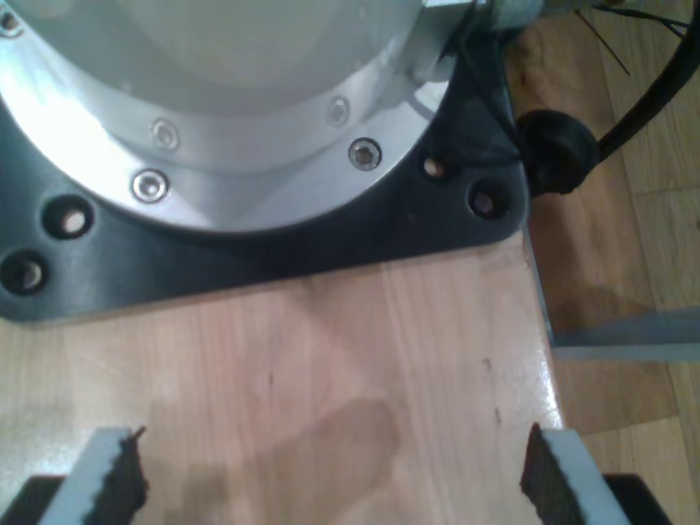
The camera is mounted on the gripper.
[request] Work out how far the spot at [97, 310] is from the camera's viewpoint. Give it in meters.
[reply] Looks like 0.170m.
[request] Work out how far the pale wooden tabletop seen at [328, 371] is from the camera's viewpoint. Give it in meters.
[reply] Looks like 0.181m.
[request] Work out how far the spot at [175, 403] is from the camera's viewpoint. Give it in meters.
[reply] Looks like 0.174m.
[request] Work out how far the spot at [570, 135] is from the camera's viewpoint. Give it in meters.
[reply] Looks like 0.189m.
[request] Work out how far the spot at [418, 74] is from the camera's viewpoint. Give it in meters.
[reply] Looks like 0.137m.
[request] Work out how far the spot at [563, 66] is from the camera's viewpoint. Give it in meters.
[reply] Looks like 1.029m.
